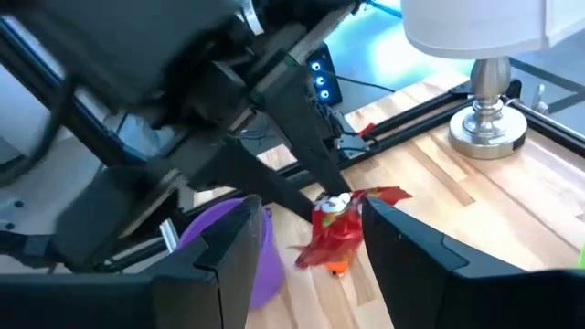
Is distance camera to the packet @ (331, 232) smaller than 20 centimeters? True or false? true
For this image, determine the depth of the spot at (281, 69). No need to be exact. approximately 14 centimeters
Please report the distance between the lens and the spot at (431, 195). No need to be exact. approximately 54 centimeters
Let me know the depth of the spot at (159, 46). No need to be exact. approximately 9 centimeters
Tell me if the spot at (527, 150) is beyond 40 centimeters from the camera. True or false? true
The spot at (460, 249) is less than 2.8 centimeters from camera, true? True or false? false
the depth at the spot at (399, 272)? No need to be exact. approximately 8 centimeters
